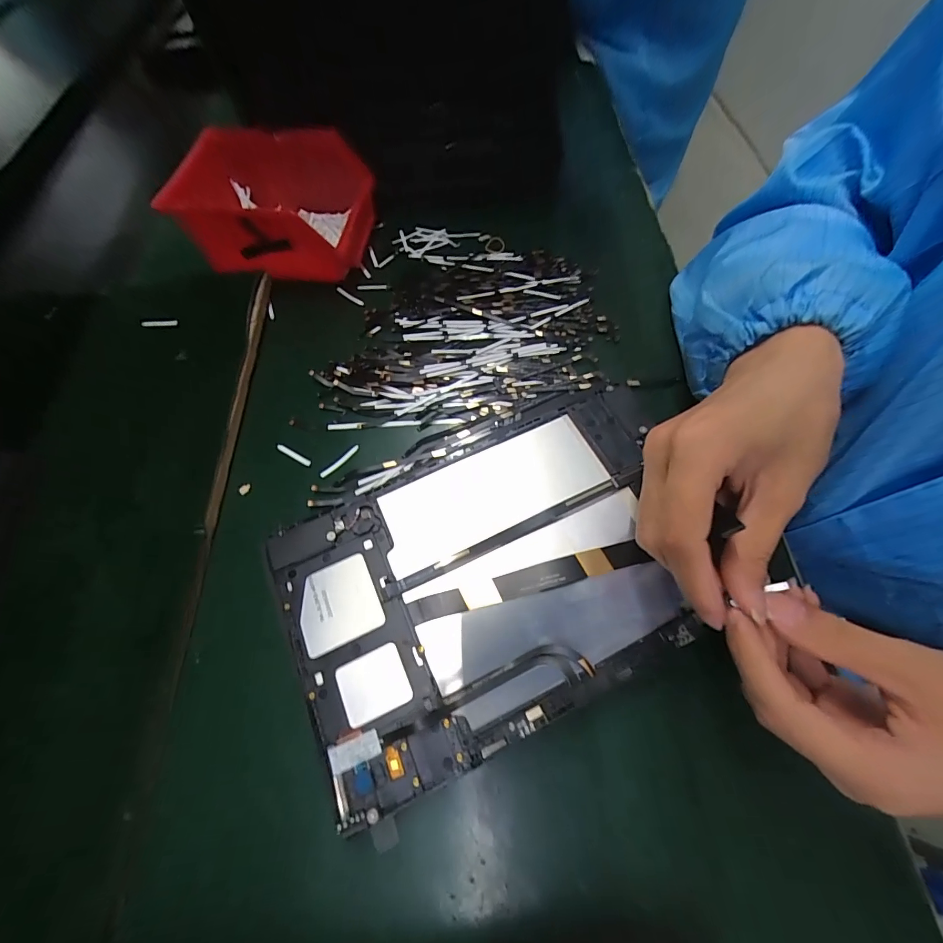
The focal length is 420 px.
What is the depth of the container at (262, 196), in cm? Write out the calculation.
Opposite edges: (151, 204), (373, 204)
Actual size ≈ 19.0 cm
Size in pixels = 373 - 151 = 222 px
Depth = focal length · actual size / size in pixels = 420 · 19.0 / 222 = 35.9 cm
